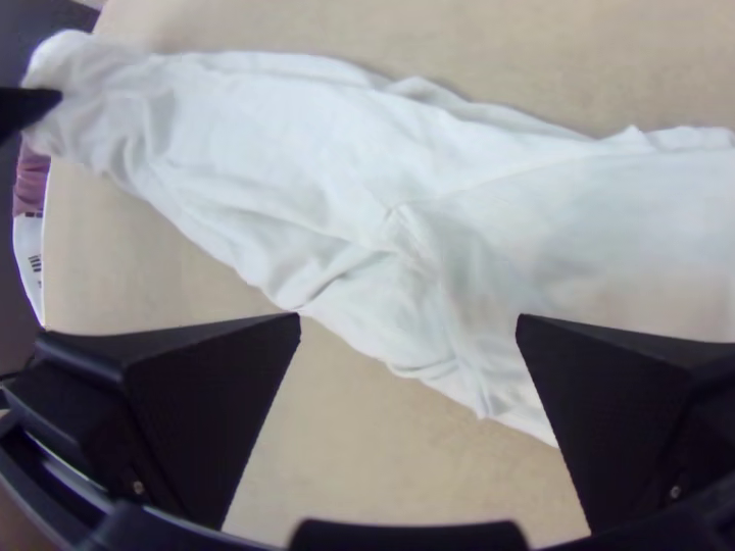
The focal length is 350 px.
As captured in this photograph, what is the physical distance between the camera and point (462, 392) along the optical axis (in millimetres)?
165

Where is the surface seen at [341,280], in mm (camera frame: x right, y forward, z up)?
(-13, 170, -2)

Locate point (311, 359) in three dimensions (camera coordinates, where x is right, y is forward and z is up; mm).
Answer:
(-35, 213, -53)

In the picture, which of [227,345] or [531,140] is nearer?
[227,345]

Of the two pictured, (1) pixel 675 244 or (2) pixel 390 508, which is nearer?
(1) pixel 675 244

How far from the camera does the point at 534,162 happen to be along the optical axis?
0.428 ft

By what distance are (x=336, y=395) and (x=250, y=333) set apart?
143mm

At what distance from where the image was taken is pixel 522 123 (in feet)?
0.47

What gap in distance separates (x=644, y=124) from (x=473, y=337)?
139 millimetres

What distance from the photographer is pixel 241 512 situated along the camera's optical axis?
0.29m

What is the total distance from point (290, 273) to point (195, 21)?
24.8cm

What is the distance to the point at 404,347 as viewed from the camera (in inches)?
6.45

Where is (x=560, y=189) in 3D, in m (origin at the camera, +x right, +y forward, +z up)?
(0.082, 0.130, 0.036)

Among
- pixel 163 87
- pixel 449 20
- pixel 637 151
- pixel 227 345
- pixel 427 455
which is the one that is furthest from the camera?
pixel 163 87

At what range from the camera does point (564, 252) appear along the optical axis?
0.14 m

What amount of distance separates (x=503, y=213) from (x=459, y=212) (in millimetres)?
20

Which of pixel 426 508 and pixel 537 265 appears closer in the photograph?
pixel 537 265

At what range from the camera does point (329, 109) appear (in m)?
0.16

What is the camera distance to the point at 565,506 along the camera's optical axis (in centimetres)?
16.7

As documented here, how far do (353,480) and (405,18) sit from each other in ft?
0.98

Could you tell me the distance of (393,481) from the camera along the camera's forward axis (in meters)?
0.21

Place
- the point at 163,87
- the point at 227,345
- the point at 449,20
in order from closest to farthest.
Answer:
1. the point at 227,345
2. the point at 449,20
3. the point at 163,87

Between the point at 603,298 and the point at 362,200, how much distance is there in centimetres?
12.6
